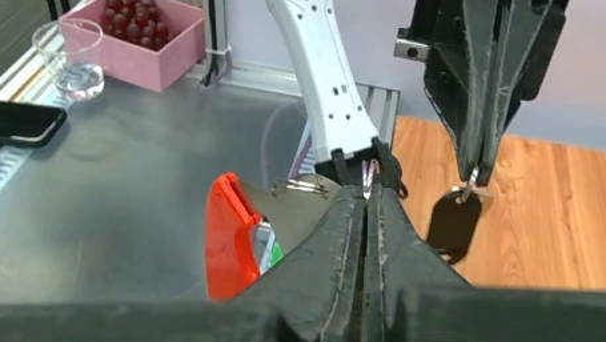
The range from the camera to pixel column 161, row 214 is 729 mm.
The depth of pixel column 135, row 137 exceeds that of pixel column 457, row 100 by 558 mm.
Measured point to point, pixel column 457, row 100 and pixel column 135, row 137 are 635 mm apart.
